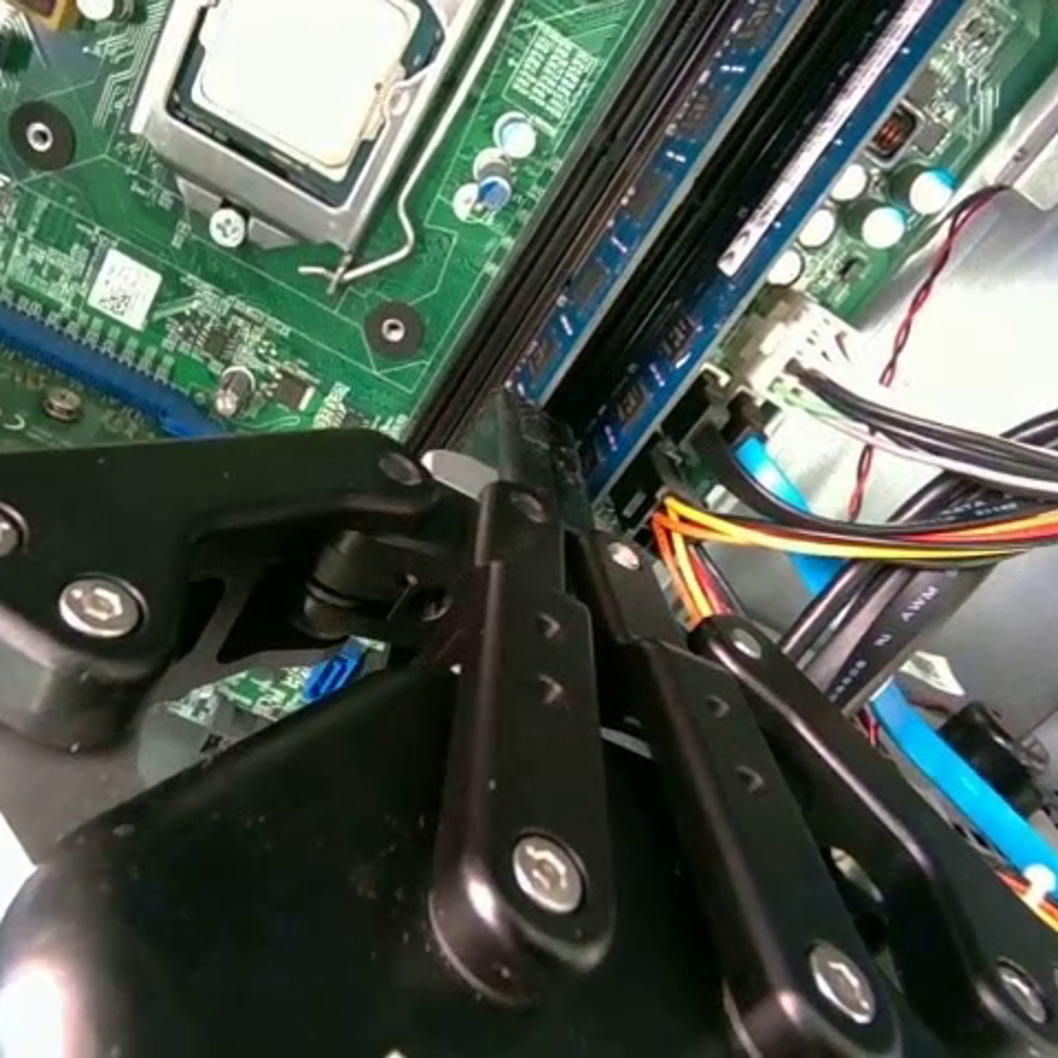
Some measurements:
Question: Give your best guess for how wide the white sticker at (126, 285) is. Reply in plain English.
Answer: Maybe 1.2 centimeters.

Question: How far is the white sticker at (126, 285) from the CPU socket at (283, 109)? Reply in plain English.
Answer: roughly 4.9 centimeters

